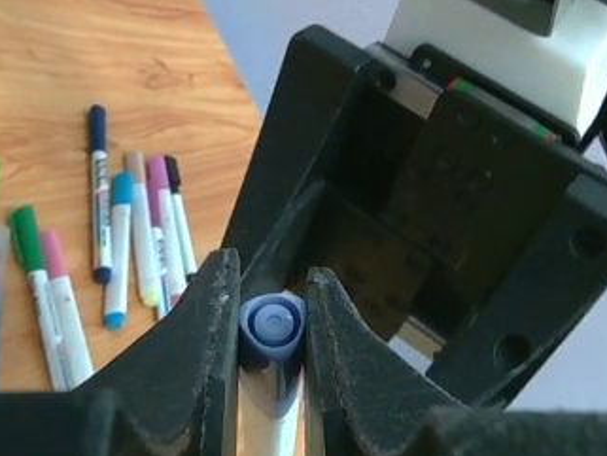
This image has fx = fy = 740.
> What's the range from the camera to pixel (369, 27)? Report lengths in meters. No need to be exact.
0.78 m
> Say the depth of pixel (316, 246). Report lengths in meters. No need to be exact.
0.23 m
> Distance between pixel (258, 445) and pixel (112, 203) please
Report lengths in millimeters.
359 mm
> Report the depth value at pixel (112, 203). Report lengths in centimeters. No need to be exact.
50 cm
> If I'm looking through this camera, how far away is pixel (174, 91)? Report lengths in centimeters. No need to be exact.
65 cm
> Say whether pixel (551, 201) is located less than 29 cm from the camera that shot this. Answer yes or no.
Yes
